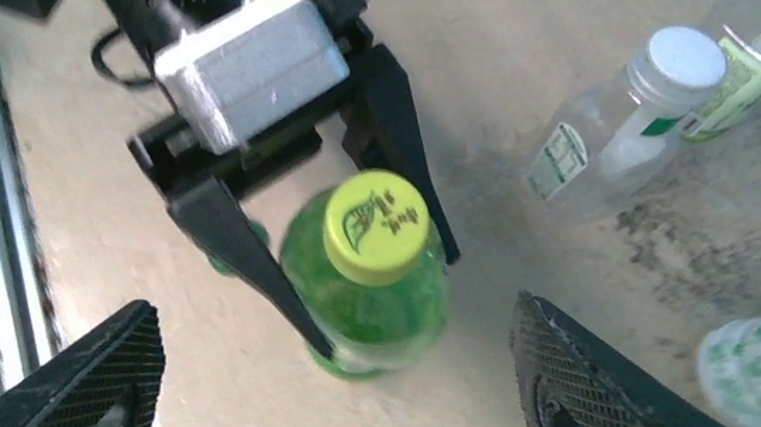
Q: From the camera's view, which way should the green bottle near column 362, row 258 be slid if it is meant to get closer to the white labelled bottle near column 741, row 21 sideways: right or left?
A: right
Q: Does the right side of the frame lie nearer to the white labelled bottle near column 741, row 21 than the left side does?
A: yes
Q: In which direction, rightward or leftward from the camera, would a sideways sweep of the white cap near column 679, row 68 bring it into contact with the yellow-green cap near column 375, row 219?
A: leftward
Q: From the viewpoint of someone looking out from the camera, is the white cap near column 679, row 68 on their right or left?
A: right
Q: If the white labelled bottle near column 741, row 21 is ranked as less distant from the camera than the green bottle near column 362, row 258, is that ranking wrong or correct?
A: wrong
